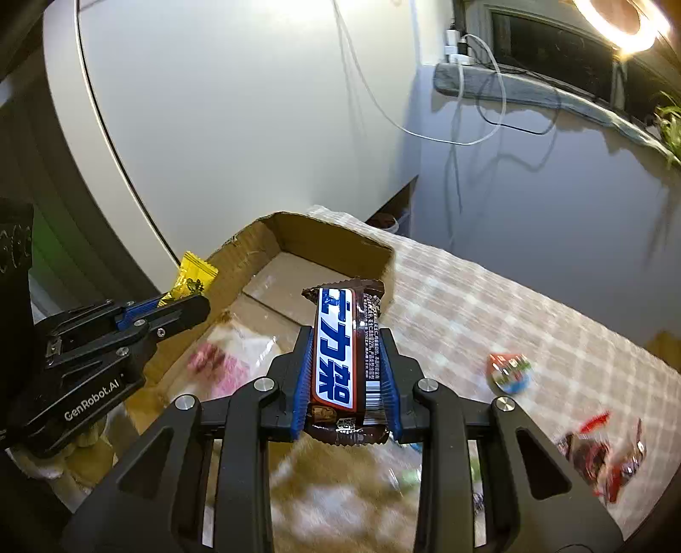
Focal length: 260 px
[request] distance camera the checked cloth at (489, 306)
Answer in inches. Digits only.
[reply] 9.3
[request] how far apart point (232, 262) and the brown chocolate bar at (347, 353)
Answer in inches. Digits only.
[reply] 8.5
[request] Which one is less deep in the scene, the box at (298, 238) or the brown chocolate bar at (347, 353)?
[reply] brown chocolate bar
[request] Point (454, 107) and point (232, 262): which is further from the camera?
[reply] point (454, 107)
